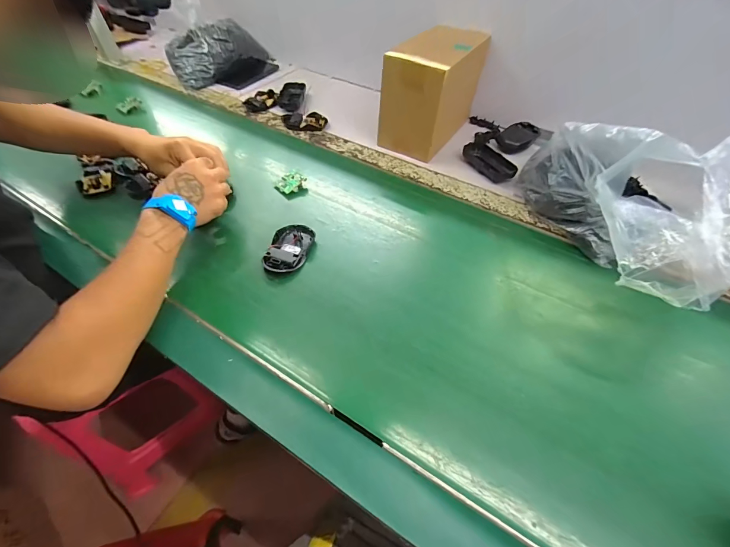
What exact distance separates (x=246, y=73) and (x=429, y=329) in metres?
0.917

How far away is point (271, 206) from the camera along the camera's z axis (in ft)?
1.882

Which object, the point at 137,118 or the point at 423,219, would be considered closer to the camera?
the point at 423,219

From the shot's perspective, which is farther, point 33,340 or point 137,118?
point 137,118

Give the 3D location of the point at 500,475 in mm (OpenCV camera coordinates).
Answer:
(149, 223, 367)

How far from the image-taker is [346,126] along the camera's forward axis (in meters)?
0.736

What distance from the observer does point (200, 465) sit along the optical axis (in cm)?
98.9

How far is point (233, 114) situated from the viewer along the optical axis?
0.756 meters

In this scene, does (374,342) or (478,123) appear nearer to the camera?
(374,342)

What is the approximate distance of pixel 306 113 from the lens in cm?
73.2

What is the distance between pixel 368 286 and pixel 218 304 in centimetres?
20.1

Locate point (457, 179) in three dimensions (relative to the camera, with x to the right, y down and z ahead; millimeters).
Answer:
(171, -174, 614)

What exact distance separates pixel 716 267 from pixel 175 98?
1036mm

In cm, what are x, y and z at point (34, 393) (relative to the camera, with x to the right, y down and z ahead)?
(-28.0, 10.1, 28.2)

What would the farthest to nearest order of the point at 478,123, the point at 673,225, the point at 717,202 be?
the point at 478,123 > the point at 673,225 > the point at 717,202

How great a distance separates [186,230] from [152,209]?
0.045m

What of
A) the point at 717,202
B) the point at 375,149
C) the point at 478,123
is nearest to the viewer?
the point at 717,202

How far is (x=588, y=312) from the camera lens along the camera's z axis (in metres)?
0.444

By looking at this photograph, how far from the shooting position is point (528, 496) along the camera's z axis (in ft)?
1.164

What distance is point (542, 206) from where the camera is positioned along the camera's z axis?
0.540 m

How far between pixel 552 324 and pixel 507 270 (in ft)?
0.315

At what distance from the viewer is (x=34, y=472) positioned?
2.712 ft

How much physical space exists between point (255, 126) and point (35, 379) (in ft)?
1.969
